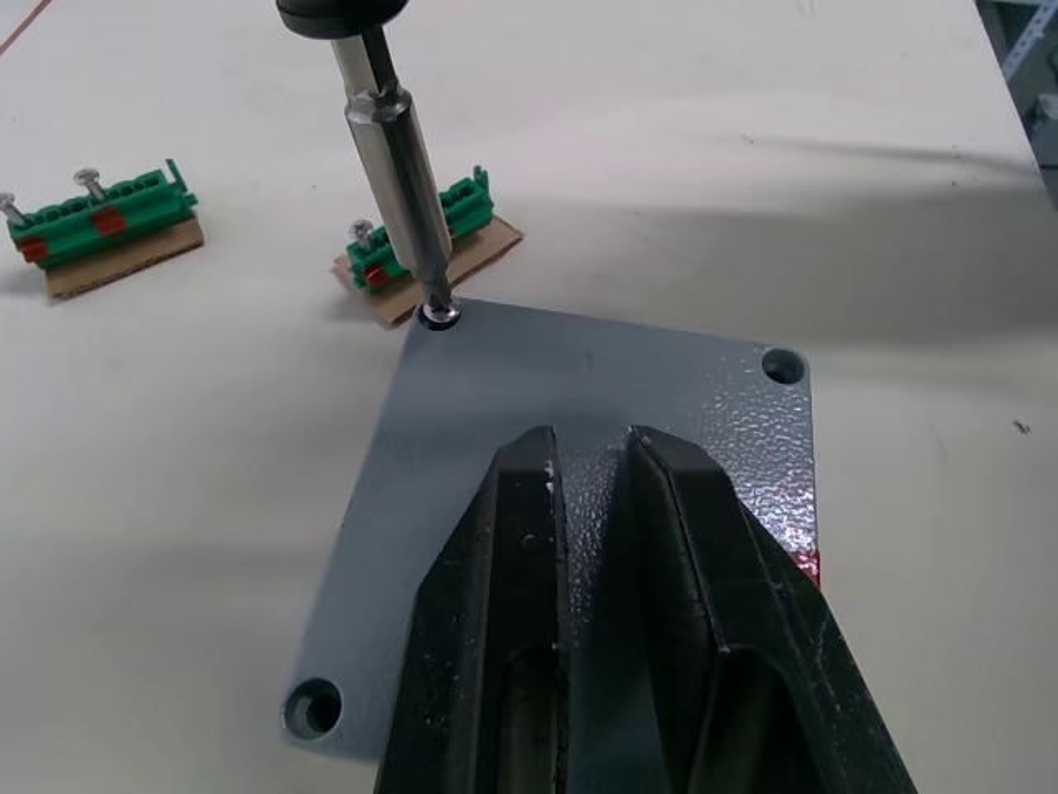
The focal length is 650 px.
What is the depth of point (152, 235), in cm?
19.4
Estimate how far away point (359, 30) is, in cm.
7.4
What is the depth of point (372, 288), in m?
0.184
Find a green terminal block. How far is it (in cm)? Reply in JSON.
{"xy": [53, 235], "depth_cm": 17.9}
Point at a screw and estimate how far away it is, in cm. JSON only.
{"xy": [86, 177], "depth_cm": 17.5}
